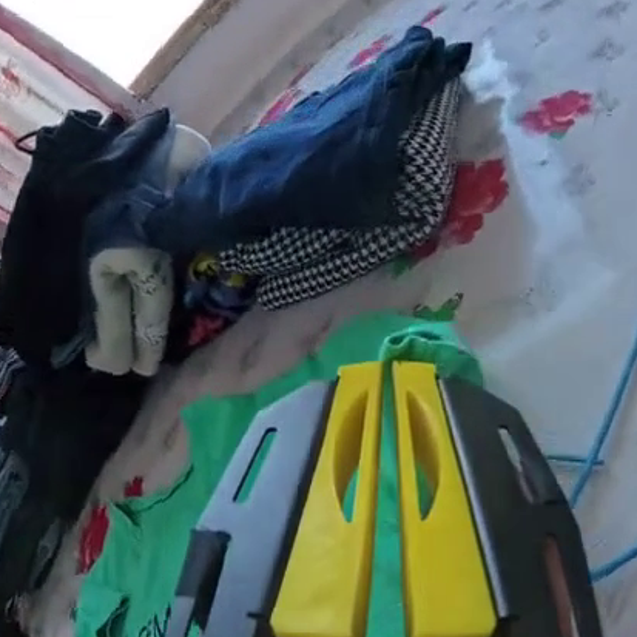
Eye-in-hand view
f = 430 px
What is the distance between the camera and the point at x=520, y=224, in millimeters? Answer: approx. 382 mm
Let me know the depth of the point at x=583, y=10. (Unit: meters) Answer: approx. 0.515 m
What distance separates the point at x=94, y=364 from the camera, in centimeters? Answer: approx. 70.0 cm
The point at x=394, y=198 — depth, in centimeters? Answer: approx. 37.2 cm
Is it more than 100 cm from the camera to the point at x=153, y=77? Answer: yes
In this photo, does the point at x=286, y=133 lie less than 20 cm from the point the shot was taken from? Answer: no
